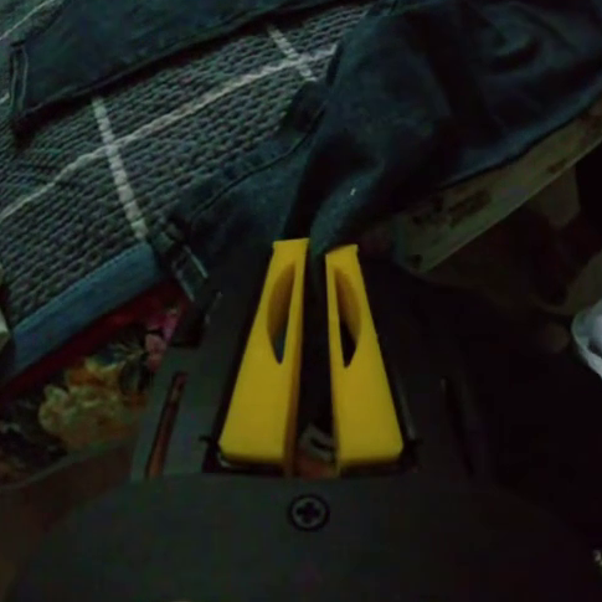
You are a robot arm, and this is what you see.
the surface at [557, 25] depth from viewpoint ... 38.1 cm
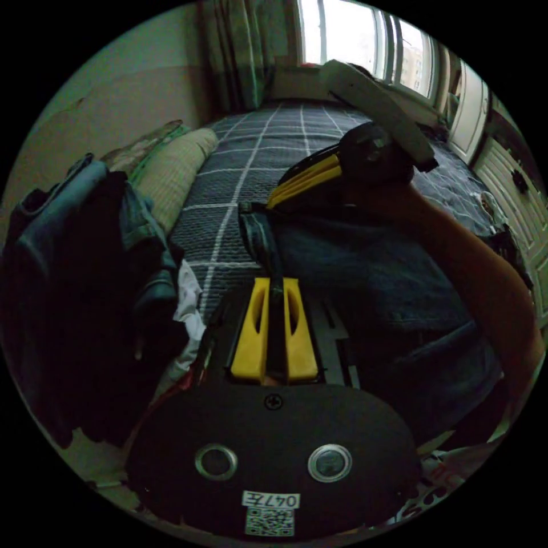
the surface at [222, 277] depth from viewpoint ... 37.4 cm
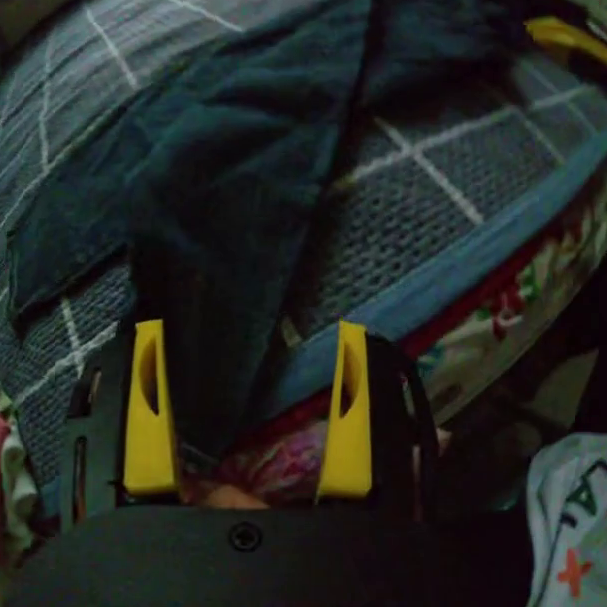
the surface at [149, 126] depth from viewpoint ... 35.6 cm
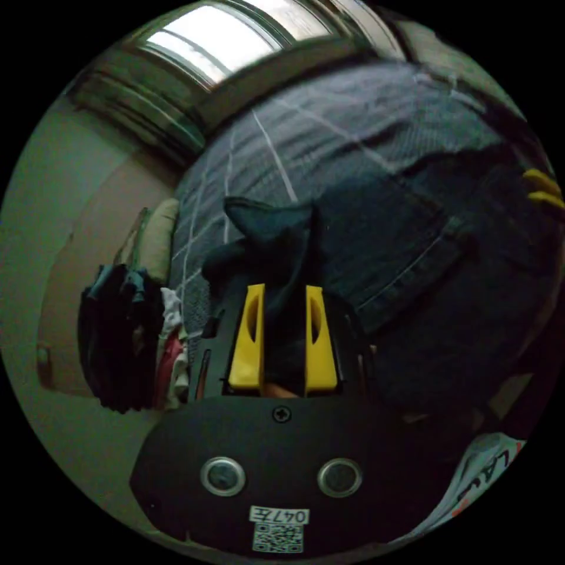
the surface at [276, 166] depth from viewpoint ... 50.0 cm
